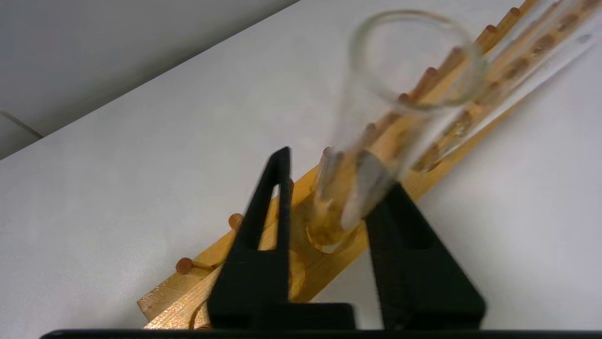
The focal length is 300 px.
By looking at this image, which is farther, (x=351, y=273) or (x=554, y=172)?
(x=554, y=172)

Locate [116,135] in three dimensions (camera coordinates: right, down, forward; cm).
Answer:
(-15.2, -2.6, 25.3)

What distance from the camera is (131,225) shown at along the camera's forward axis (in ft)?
0.732

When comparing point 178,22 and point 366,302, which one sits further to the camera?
point 178,22

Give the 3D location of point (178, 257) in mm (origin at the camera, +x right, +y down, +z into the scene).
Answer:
(-84, 64, 214)

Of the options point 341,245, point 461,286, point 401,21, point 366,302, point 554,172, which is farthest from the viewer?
point 401,21

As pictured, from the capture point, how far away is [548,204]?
0.240m

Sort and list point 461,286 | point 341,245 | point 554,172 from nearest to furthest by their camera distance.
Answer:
point 461,286
point 341,245
point 554,172

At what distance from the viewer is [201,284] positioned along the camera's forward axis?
12.8 centimetres

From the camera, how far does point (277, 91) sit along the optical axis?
276 mm

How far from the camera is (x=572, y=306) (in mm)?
209

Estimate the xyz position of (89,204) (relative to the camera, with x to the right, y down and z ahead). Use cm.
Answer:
(-15.8, 2.8, 22.9)

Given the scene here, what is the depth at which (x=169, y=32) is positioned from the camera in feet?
0.860

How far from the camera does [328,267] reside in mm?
132

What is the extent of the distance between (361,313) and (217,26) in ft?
0.910

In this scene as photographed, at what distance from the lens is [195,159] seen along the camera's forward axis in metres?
0.246

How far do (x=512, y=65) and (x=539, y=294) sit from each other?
0.522 feet

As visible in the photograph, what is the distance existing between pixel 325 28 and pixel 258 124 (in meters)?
0.133

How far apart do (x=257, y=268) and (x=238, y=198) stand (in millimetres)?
161

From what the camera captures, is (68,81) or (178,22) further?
(178,22)

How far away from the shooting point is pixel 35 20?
0.191 meters

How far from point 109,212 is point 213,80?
0.463 ft

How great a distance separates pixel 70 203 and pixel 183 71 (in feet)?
0.472
